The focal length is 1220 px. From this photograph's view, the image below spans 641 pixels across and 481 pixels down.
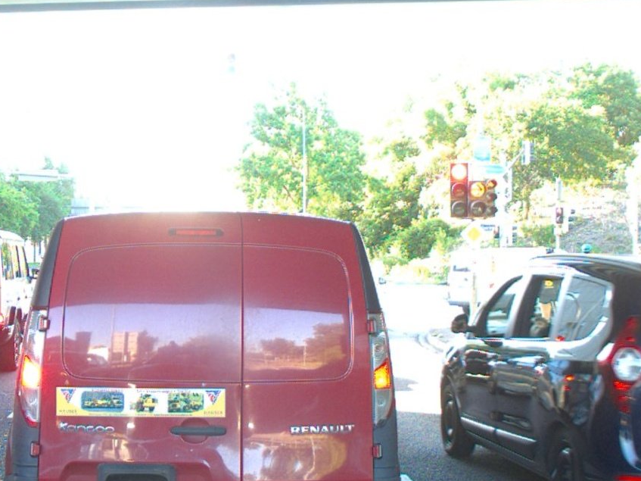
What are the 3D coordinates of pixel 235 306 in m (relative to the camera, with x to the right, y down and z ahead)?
(-0.35, 0.26, 5.04)

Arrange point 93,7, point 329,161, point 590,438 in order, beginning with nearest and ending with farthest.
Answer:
1. point 590,438
2. point 93,7
3. point 329,161

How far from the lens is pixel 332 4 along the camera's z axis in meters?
18.8

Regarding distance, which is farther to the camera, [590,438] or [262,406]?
[590,438]

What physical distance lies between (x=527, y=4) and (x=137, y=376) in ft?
49.4

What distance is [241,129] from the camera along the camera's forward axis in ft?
251

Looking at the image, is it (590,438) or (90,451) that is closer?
(90,451)

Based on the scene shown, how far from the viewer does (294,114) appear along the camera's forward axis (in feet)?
244

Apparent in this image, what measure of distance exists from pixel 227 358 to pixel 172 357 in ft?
0.74

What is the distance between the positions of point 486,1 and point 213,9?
4.15 m

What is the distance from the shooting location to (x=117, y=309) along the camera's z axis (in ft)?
16.4

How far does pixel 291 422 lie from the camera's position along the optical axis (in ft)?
16.6

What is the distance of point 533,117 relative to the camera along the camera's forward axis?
233 ft

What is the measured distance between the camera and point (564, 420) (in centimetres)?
771

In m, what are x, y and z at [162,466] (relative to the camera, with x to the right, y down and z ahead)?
(-0.65, 0.89, 4.98)

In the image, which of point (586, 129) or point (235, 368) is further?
point (586, 129)

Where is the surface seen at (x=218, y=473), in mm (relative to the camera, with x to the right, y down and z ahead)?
(-423, 916, 5021)

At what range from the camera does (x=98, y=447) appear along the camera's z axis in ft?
16.3

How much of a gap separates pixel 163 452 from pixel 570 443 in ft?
11.9

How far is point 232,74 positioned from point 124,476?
71.4 ft

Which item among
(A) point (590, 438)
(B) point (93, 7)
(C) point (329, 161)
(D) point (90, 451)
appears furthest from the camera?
(C) point (329, 161)

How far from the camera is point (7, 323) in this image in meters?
16.7

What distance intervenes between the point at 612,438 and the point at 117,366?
3307mm
